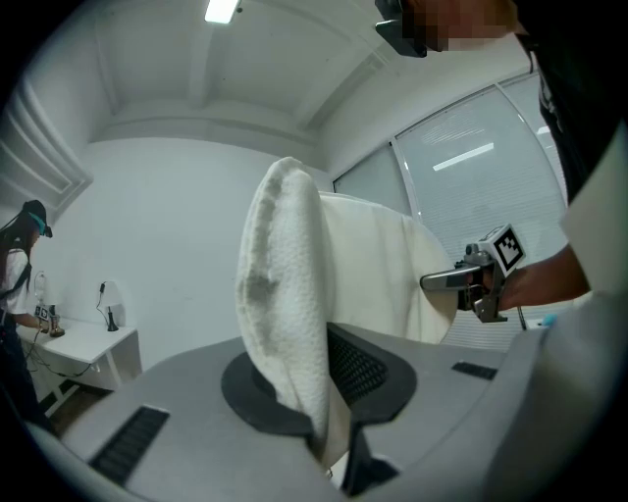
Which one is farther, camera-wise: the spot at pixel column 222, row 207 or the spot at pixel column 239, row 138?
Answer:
It would be the spot at pixel column 239, row 138.
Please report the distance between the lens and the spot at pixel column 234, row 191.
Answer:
Roughly 1.28 m from the viewpoint.
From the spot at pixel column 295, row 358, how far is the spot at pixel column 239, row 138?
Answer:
2.30 m or so.
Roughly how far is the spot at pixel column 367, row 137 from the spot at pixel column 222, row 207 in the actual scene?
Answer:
That's roughly 1.73 m.
